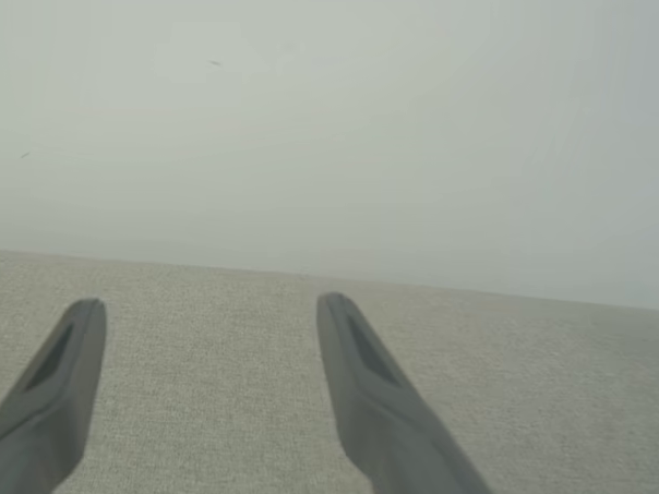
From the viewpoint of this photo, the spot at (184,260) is 25.1 in away.
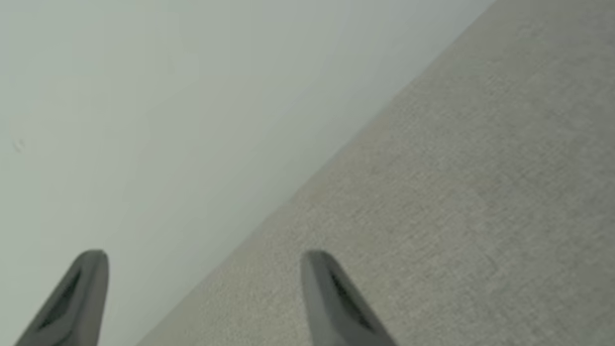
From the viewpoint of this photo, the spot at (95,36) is 21.3 in away.
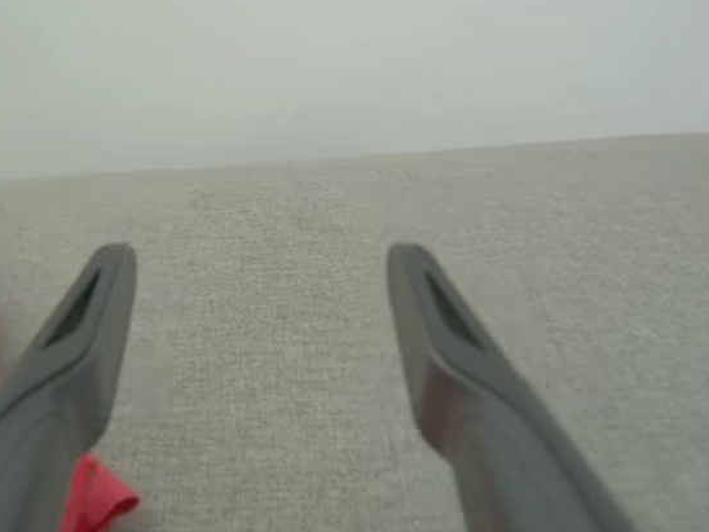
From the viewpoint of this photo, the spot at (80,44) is 19.2 in away.
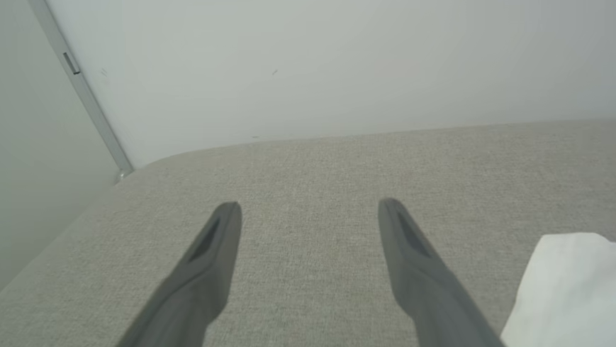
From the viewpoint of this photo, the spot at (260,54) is 21.6 in away.
